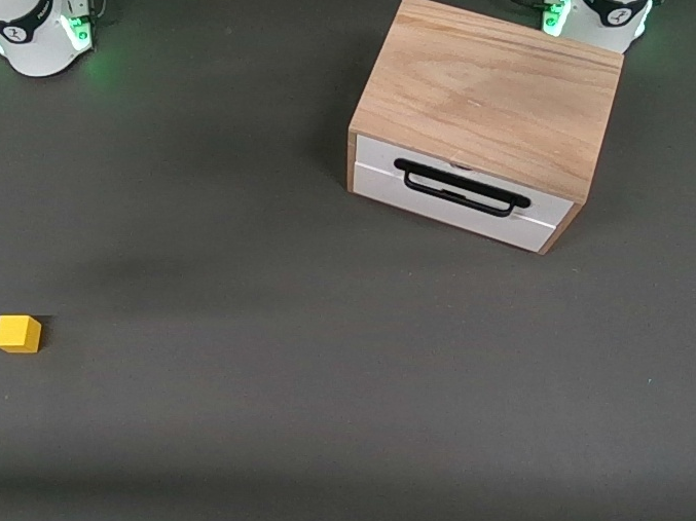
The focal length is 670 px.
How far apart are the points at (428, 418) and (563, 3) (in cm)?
77.0
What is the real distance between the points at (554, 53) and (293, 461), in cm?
71.7
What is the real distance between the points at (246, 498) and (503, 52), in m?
0.759
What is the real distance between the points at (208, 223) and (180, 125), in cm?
20.3
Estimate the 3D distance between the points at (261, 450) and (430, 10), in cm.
71.7
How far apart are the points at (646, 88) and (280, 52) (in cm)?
66.4
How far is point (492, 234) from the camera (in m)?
1.081
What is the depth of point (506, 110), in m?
0.955
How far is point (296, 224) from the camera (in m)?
1.141
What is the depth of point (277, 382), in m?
1.048
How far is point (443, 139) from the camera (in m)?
0.943
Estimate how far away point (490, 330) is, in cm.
105.9
